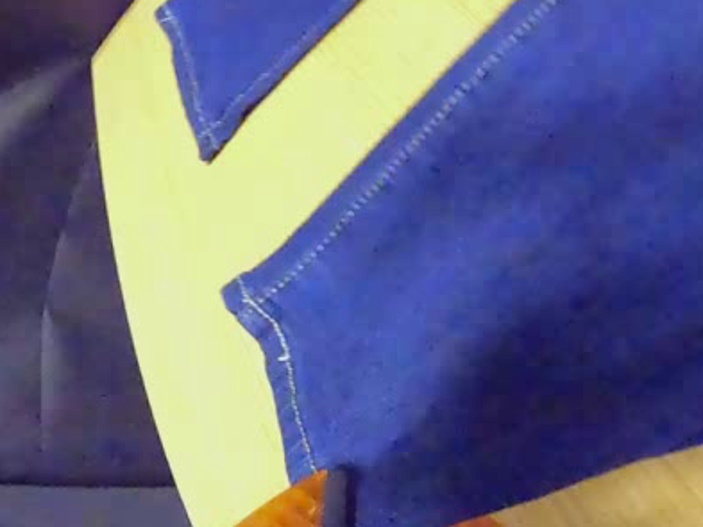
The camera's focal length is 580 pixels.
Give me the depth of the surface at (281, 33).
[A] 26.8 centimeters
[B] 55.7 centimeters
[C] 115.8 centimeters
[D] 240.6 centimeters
A
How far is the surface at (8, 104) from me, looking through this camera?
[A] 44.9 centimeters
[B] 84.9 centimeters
A
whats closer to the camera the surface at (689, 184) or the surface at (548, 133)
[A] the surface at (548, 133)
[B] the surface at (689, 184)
B
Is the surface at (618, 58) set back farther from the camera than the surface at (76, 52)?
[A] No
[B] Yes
A
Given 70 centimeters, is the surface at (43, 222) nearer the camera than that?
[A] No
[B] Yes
B
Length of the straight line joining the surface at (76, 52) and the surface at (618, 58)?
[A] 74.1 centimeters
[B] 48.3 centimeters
B
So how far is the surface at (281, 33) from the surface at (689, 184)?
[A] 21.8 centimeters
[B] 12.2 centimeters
A
